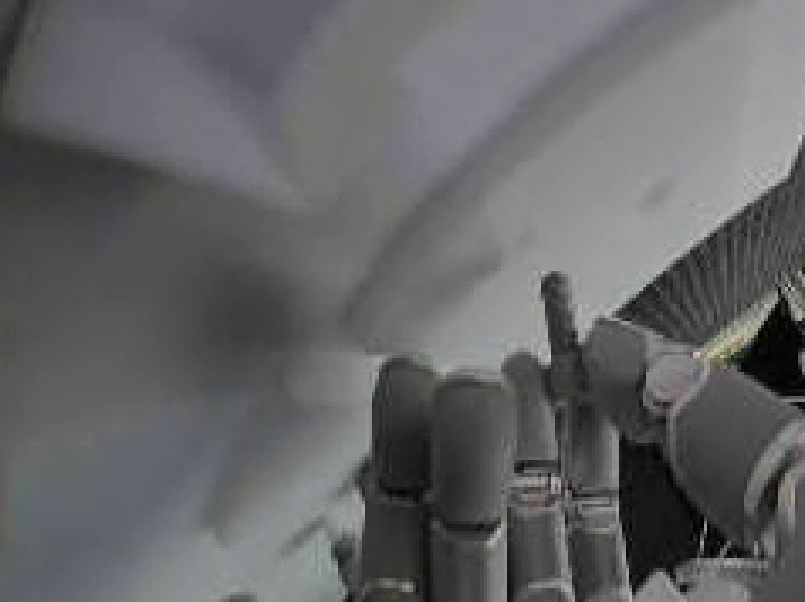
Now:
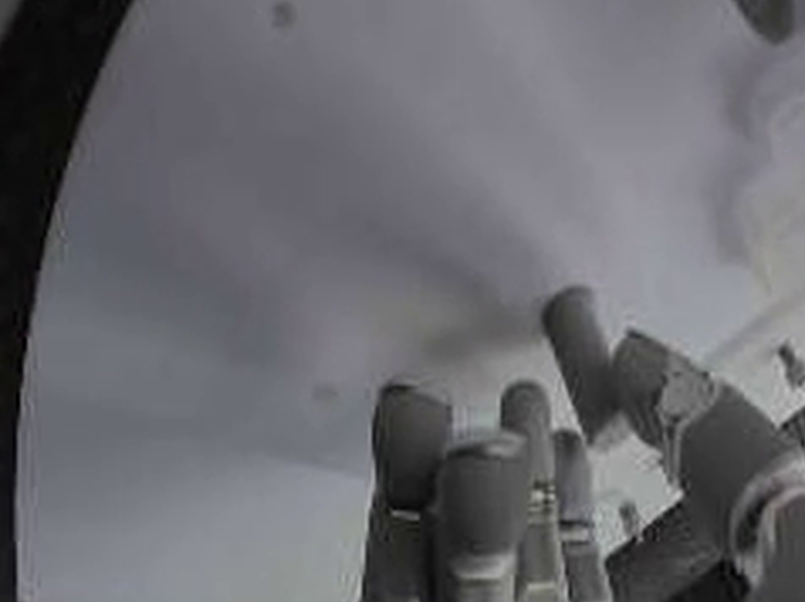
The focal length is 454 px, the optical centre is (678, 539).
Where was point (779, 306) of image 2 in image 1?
[475, 169]
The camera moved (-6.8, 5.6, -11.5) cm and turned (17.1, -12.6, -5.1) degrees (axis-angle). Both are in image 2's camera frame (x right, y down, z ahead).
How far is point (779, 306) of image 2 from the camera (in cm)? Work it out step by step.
In image 1: (475, 169)
Lens distortion: too large to triangulate
Estimated depth ≈ 21.1 cm
